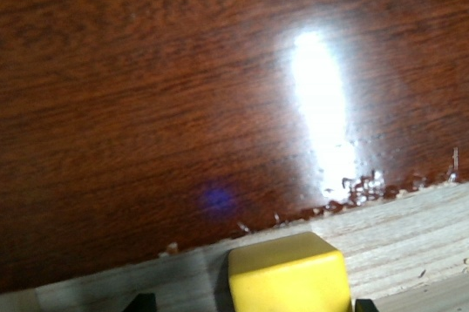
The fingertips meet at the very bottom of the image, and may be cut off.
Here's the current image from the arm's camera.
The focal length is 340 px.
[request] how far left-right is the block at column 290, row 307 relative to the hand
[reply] Right: 1.5 cm
